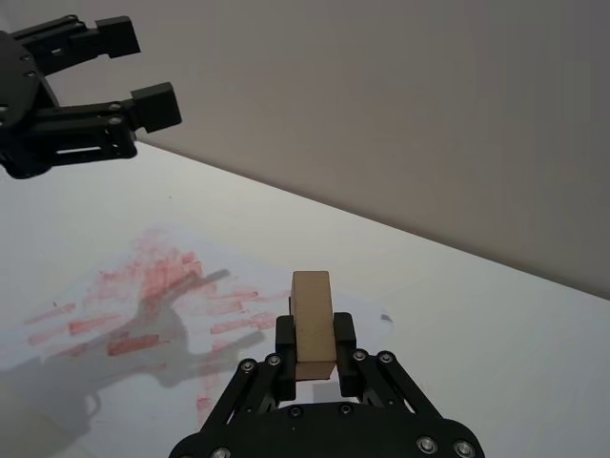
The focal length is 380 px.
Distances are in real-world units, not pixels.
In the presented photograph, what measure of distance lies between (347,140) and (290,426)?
1.170ft

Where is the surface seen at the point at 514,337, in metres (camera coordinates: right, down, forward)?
(0.175, 0.091, 0.314)

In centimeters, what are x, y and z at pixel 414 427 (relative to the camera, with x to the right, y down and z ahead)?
(3.0, 5.5, 10.3)

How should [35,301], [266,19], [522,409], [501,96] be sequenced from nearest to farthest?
1. [522,409]
2. [501,96]
3. [35,301]
4. [266,19]

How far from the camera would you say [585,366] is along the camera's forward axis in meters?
0.293

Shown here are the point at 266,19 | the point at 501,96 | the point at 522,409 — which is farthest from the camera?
the point at 266,19

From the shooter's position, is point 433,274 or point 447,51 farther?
point 433,274

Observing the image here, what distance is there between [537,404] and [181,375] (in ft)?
0.882

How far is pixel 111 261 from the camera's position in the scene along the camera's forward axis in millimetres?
390

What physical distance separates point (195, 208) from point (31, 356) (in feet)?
0.721

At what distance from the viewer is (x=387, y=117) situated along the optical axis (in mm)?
386

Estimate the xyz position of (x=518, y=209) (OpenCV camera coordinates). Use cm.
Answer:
(20.6, -1.9, 36.2)

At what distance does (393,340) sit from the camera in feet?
1.031

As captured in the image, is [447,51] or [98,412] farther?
[447,51]

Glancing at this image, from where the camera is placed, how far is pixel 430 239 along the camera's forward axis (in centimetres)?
42.7

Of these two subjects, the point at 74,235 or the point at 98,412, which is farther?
the point at 74,235

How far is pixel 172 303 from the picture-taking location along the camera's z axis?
0.347 meters

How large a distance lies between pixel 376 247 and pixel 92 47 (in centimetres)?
30.0

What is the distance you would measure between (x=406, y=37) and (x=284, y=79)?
0.145 meters

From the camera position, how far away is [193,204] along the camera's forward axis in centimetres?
46.6

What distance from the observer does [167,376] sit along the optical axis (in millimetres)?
293

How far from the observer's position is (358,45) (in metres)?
0.365

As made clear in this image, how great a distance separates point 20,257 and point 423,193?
440 millimetres
